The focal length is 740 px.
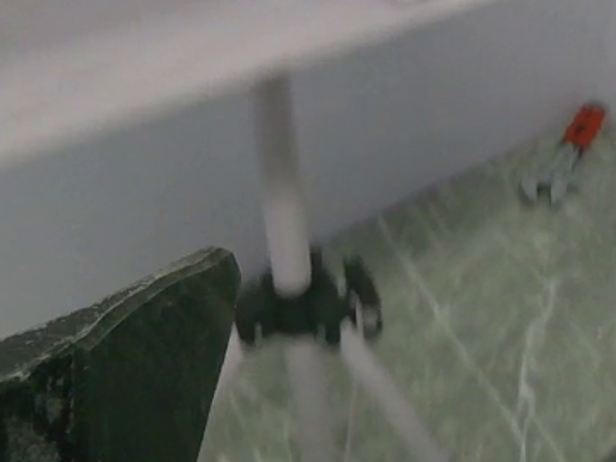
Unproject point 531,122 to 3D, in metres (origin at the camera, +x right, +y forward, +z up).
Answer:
(0.286, 0.913, 0.139)

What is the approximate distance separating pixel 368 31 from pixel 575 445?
0.48m

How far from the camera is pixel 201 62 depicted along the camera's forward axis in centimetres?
21.6

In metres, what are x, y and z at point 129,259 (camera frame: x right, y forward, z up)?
(-0.150, 0.693, -0.023)

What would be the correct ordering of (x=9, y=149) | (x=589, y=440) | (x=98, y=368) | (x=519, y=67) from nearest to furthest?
(x=98, y=368) → (x=9, y=149) → (x=589, y=440) → (x=519, y=67)

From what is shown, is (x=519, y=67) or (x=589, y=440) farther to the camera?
(x=519, y=67)

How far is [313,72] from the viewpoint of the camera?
2.284 feet

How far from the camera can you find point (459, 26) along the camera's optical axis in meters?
0.76

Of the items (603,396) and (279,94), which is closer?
(279,94)

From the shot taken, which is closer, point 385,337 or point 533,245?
point 385,337

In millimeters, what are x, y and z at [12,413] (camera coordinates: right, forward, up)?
(-30, 86, -19)

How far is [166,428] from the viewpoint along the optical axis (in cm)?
12.4

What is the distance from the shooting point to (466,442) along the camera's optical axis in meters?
0.61

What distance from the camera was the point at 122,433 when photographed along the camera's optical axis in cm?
11.0

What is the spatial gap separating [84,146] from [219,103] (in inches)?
4.47

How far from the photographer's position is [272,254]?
37.0cm

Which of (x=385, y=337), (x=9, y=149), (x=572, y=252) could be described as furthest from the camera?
(x=572, y=252)

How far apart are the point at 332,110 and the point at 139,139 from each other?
0.19 metres

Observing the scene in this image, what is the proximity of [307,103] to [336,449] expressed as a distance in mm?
312

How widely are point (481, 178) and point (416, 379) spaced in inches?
11.96

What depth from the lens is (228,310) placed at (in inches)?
6.01

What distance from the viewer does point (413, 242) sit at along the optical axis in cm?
79.7

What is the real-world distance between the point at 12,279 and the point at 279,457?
25.3 cm
